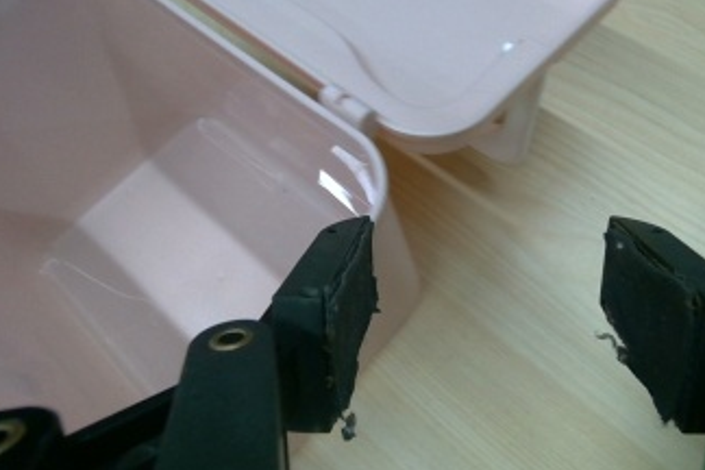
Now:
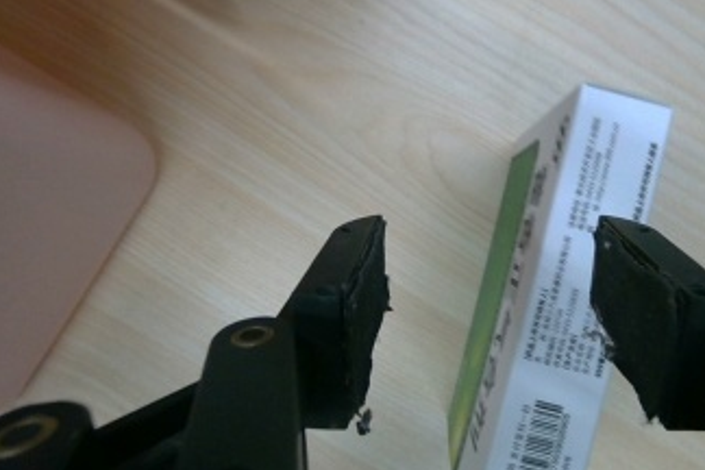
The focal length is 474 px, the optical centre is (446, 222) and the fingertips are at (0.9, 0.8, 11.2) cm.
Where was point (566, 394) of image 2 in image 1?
out of view
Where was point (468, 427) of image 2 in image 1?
out of view
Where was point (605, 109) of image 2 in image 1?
out of view
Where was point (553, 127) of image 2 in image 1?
out of view
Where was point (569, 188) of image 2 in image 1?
out of view
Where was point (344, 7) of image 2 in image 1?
[577, 187]
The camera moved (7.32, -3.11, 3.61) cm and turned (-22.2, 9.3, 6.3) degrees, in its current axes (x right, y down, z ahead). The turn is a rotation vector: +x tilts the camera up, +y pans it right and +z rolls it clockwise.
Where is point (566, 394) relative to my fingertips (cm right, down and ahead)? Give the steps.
In image 1: out of view, so can't triangulate
Depth ≈ 13.4 cm
Right of the camera = (x - centre x) * depth / focal length = (566 - 446) * 13.4 / 474 = 3.4 cm
Down from the camera = (y - centre y) * depth / focal length = (394 - 222) * 13.4 / 474 = 4.9 cm
From the fingertips = (right, down, depth) - fingertips = (3.4, 4.9, 13.4) - (0.9, 0.8, 11.2) = (2.5, 4.1, 2.2) cm
If I closed now, would that point be between the fingertips? no
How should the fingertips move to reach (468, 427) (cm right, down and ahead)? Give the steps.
In image 1: out of view, so can't triangulate
Depth ≈ 16.9 cm
Right of the camera = (x - centre x) * depth / focal length = (468 - 446) * 16.9 / 474 = 0.8 cm
Down from the camera = (y - centre y) * depth / focal length = (427 - 222) * 16.9 / 474 = 7.3 cm
From the fingertips = (right, down, depth) - fingertips = (0.8, 7.3, 16.9) - (0.9, 0.8, 11.2) = (-0.1, 6.5, 5.7) cm
If I closed now, would that point be between the fingertips? no
